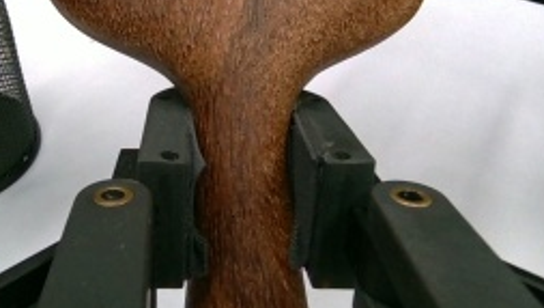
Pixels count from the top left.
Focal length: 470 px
Which is nearer to us in this shot, the surface at column 542, row 35 or the surface at column 254, row 11?
Answer: the surface at column 254, row 11
Based on this photo, what's the distance between the surface at column 330, row 240 and the surface at column 220, row 67? In cm, please.
Answer: 3.4 cm
how far is the surface at column 256, row 22 from the surface at column 276, row 261 in real life
In cm, please.
Answer: 4.1 cm
From the surface at column 254, row 11, how far is the surface at column 379, row 18? In cm, please.
Answer: 2.4 cm
